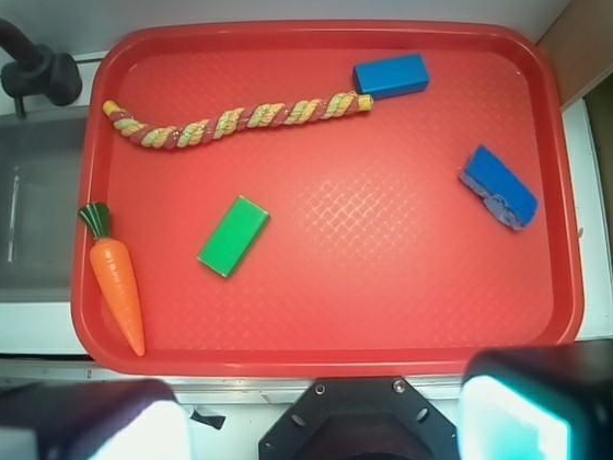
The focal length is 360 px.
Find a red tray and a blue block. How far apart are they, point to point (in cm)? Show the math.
Red tray: pixel (324, 356), depth ≈ 28.1 cm
Blue block: pixel (391, 77), depth ≈ 30.7 cm
Offset across the image ≈ 24.0 cm
Depth offset = 30.7 − 28.1 = 2.6 cm
Straight-line distance = √(offset across the image² + depth offset²) = √(24.0² + 2.6²) = 24.1 cm
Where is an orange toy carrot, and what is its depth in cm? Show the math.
Location: (115, 278)
Edge pixels: (88, 204), (145, 350)
Size in the image = √((145 − 88)² + (350 − 204)²) = 157 px
True size ≈ 12.4 cm
Depth = focal length × true size ÷ size in the image = 360 × 12.4 ÷ 157 = 28.4 cm
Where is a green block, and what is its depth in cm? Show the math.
Location: (233, 238)
Edge pixels: (211, 270), (255, 205)
Size in the image = √((255 − 211)² + (270 − 205)²) = 78 px
True size ≈ 6.2 cm
Depth = focal length × true size ÷ size in the image = 360 × 6.2 ÷ 78 = 28.6 cm
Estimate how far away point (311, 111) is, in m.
0.303
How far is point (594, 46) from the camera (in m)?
0.262
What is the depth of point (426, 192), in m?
0.307
